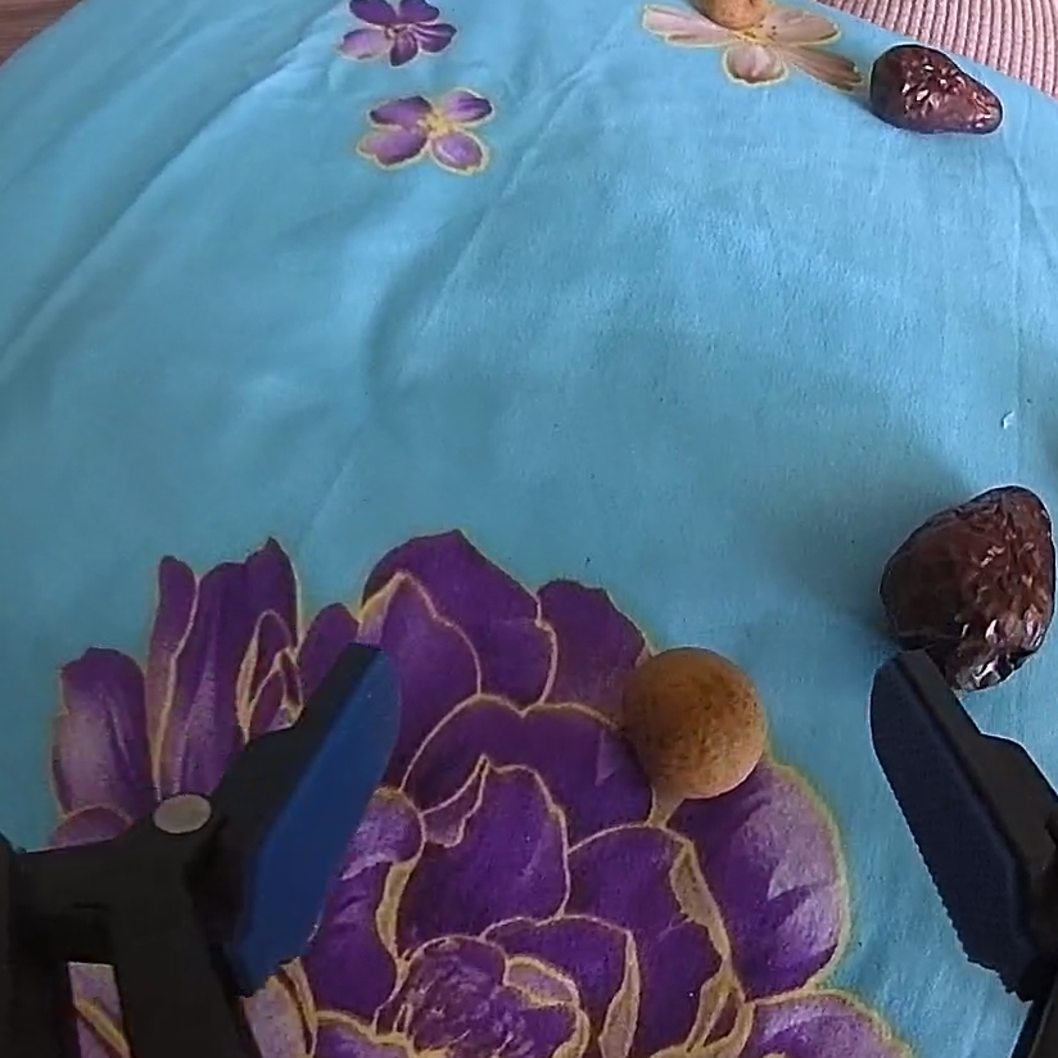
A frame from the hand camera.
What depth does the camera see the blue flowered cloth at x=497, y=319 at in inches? 7.3
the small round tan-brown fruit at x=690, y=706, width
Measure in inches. 0.9
